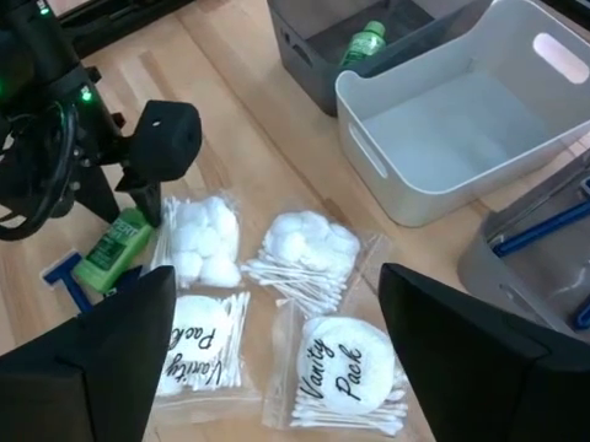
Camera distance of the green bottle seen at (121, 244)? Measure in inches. 14.4 in
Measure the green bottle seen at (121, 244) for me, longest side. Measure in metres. 0.079 m
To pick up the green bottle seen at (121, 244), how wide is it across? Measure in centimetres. 3.7 cm
